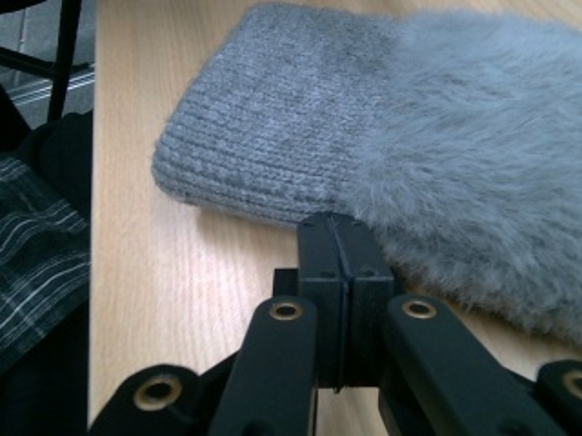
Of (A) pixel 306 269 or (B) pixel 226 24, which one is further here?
(B) pixel 226 24

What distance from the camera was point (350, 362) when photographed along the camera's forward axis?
7.6 cm

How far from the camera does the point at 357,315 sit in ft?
0.240

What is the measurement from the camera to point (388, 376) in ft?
0.232

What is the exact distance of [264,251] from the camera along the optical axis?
0.407 feet

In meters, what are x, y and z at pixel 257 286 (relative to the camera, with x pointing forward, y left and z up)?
(0.119, 0.010, -0.020)

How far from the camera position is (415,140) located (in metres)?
0.092

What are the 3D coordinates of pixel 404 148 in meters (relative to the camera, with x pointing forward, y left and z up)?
(0.092, -0.027, 0.016)

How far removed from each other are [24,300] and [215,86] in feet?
0.522

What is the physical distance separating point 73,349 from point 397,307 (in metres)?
0.181

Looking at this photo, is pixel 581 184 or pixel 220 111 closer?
pixel 581 184

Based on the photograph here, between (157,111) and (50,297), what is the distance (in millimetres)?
110

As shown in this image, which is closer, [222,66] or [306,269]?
[306,269]

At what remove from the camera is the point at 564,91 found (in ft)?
0.288

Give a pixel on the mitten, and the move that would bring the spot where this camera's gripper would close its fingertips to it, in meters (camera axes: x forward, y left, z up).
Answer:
(493, 155), offset (-0.027, -0.034, 0.020)

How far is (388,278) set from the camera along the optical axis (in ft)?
0.235

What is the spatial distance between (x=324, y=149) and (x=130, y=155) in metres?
0.088

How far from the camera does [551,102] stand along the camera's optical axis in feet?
0.286
